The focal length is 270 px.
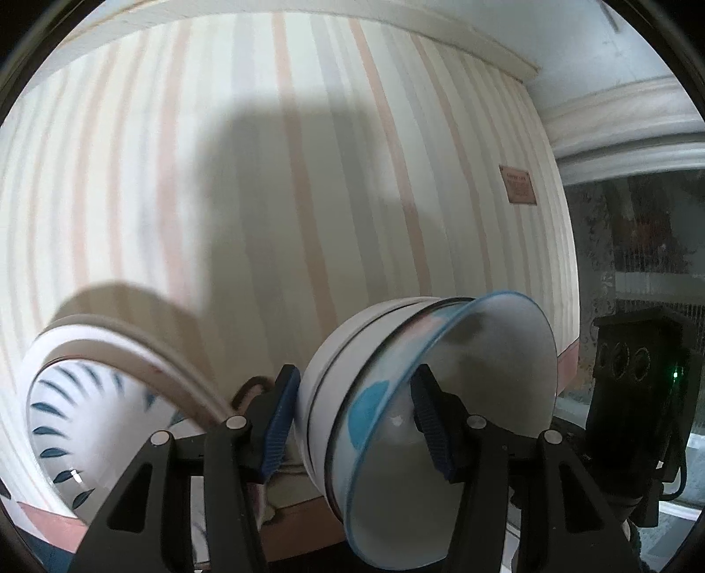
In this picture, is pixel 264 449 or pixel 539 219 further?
pixel 539 219

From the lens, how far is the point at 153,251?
0.13 meters

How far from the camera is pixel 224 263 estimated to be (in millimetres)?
152

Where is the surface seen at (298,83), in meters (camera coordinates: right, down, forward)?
(-0.044, -0.170, 0.159)

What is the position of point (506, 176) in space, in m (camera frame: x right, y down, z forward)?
(0.174, -0.140, 0.252)

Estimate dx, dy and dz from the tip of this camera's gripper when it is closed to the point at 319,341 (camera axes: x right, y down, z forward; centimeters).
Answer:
(-2.3, -0.7, 4.7)

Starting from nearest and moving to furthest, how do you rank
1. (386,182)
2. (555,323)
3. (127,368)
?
(127,368)
(386,182)
(555,323)

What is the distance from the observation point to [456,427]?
0.07 m

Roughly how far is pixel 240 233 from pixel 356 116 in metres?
0.13

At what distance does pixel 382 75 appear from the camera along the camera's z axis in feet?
0.61

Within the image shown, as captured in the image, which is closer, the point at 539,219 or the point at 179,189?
the point at 179,189

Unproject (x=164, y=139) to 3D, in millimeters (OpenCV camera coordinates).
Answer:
(-131, -109, 126)

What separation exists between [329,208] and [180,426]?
0.549ft

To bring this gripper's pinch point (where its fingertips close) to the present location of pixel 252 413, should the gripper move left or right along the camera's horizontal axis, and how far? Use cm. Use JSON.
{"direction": "left", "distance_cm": 3.5}

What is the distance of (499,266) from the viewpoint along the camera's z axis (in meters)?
0.24

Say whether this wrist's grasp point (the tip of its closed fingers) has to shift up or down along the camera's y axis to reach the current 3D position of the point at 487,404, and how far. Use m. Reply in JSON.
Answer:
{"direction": "down", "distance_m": 0.024}

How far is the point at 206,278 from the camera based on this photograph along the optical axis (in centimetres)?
14.8

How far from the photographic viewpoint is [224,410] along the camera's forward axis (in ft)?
0.41

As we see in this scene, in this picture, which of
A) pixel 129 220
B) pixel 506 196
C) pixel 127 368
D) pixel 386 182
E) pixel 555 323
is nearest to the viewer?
pixel 127 368

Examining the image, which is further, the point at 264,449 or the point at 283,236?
the point at 283,236

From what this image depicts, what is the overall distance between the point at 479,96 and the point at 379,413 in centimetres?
35.9

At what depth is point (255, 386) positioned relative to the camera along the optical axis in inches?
6.36

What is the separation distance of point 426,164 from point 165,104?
0.22 metres

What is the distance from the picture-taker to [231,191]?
0.15 meters

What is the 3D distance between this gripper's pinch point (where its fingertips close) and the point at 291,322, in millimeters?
60

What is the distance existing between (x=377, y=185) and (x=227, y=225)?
11.0 cm

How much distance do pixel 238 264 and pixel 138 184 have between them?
0.309ft
